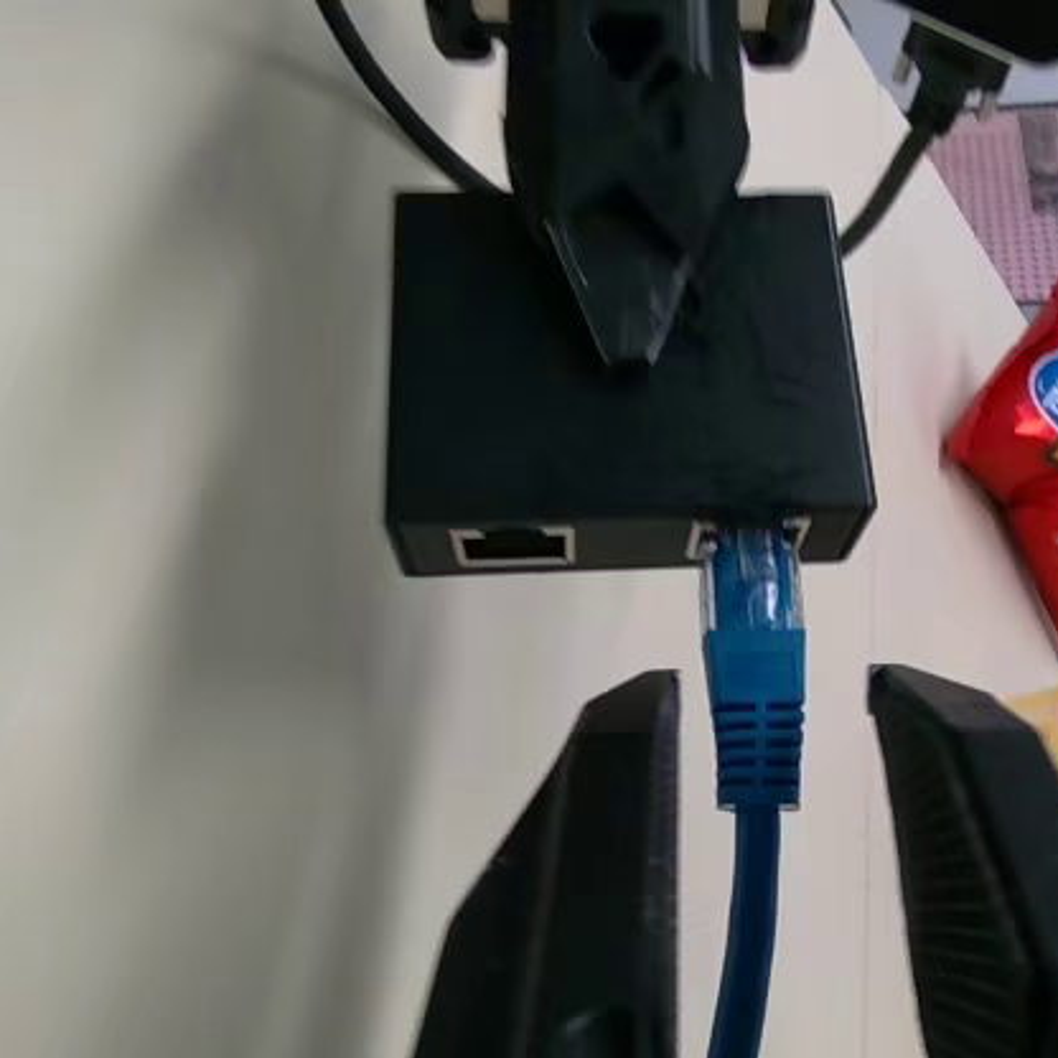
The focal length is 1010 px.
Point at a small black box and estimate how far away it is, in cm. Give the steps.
Location: (545, 459)
Endpoints: (392, 384), (855, 384)
Span in the image = 855 - 392 = 463 px
Actual span ~ 5.9 cm
Depth = focal length * actual span / span in the image = 1010 * 5.9 / 463 = 12.9 cm
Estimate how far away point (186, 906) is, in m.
0.171
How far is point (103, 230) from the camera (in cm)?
19.4
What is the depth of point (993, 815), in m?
0.070
